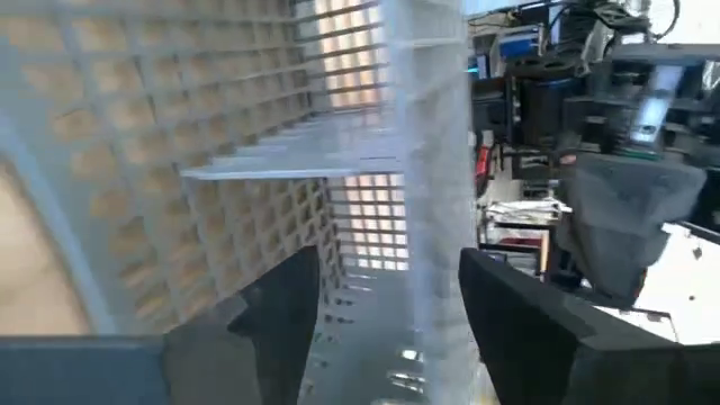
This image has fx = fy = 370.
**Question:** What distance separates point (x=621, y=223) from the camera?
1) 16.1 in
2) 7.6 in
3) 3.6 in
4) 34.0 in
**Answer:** 2

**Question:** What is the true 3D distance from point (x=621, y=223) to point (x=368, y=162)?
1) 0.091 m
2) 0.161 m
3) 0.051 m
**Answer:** 2

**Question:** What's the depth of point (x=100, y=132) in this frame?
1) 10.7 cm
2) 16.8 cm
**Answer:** 1

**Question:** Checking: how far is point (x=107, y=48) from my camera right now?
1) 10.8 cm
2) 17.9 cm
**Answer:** 1

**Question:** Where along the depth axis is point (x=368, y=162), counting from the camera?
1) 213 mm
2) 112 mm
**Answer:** 2

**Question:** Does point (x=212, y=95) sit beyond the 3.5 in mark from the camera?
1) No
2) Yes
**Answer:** 2

